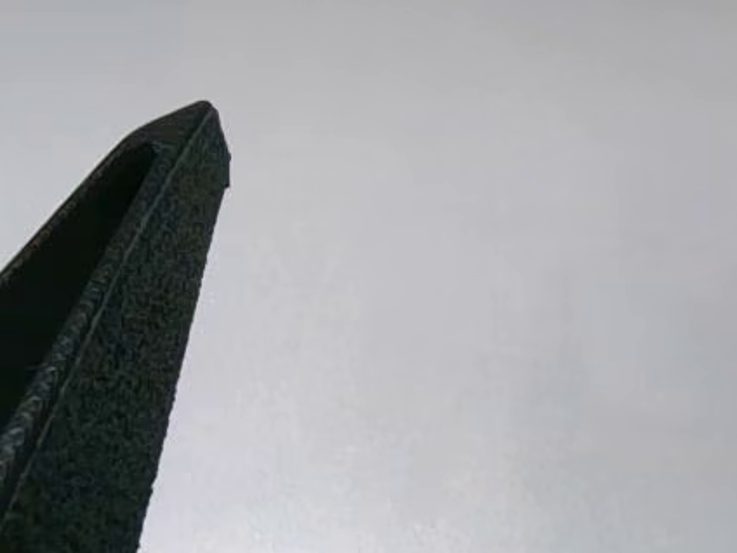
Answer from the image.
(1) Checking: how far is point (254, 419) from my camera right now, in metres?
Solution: 0.344
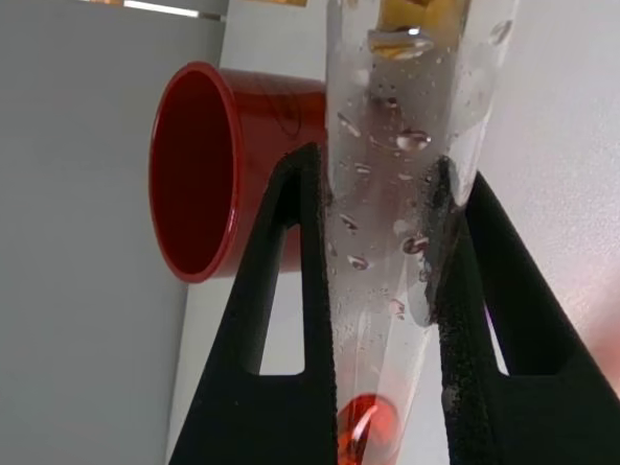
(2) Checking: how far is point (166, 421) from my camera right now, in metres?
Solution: 0.516
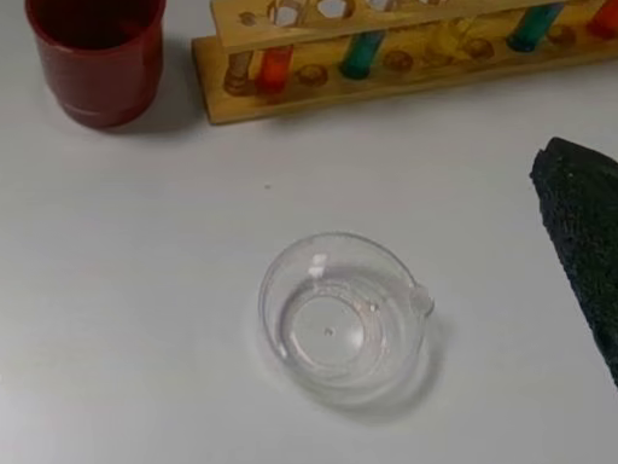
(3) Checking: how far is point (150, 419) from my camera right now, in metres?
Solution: 0.426
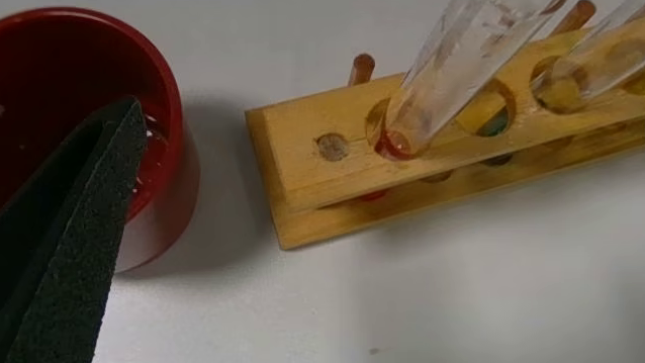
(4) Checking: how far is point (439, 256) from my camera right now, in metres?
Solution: 0.289
